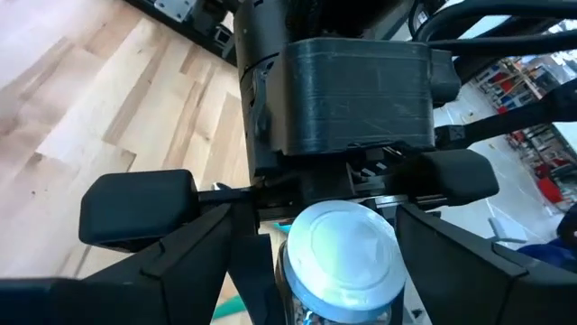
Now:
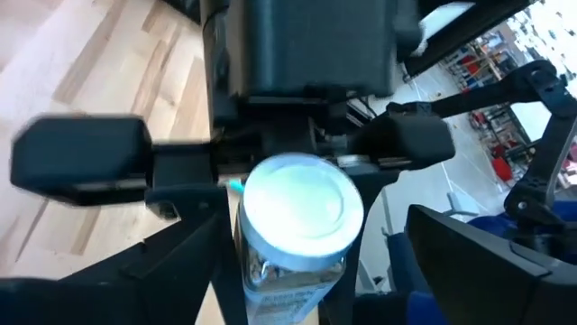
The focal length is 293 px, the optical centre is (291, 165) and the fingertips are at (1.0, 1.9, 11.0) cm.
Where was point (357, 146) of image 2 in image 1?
[394, 186]
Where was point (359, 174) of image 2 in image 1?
[397, 215]
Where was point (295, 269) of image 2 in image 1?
[339, 320]
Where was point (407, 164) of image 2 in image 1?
[446, 201]
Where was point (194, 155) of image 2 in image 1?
[237, 204]
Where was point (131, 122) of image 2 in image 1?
[180, 175]
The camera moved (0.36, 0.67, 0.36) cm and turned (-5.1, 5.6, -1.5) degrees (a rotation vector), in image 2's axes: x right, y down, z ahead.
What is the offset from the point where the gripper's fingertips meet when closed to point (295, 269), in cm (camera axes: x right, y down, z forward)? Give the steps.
Same point in image 1: (339, 320)
Lens distortion: small
Without the rotation = (339, 320) rotated by (5.1, -5.6, 1.5) degrees = (305, 287)
Parallax in y = 287 − 269 = 18 px
Pixels from centre = 287 − 165 = 122 px
Depth = (focal length × move down − pixels from centre × move ahead) / parallax = (293 × 0.67 − 122 × 0.36) / 18 = (196.31 − 43.92) / 18 = 152.39 / 18 = 8.5 cm
Right of the camera = (x − centre x) × depth / focal length = (295 − 291) × 8.5 / 293 = 0.1 cm
Down from the camera = (y − centre y) × depth / focal length = (269 − 165) × 8.5 / 293 = 3.0 cm
Offset = (right, down, depth) − fingertips = (0.1, 3.0, 8.5) − (1.0, 1.9, 11.0) = (-0.9, 1.1, -2.5) cm
If I closed now, would that point be between the fingertips? maybe
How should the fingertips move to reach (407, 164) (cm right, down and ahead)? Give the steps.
Same point in image 1: (446, 201)
Lens distortion: small
Without the rotation = (446, 201) rotated by (5.1, -5.6, 1.5) degrees = (409, 177)
Parallax in y = 177 − 164 = 13 px
Pixels from centre = 177 − 165 = 12 px
Depth = (focal length × move down − pixels from centre × move ahead) / parallax = (293 × 0.67 − 12 × 0.36) / 13 = (196.31 − 4.32) / 13 = 191.99 / 13 = 14.8 cm
Right of the camera = (x − centre x) × depth / focal length = (407 − 291) × 14.8 / 293 = 5.9 cm
Down from the camera = (y − centre y) × depth / focal length = (164 − 165) × 14.8 / 293 = -0.1 cm
Offset = (right, down, depth) − fingertips = (5.9, -0.1, 14.8) − (1.0, 1.9, 11.0) = (4.9, -2.0, 3.8) cm
If I closed now, would that point be between the fingertips? no
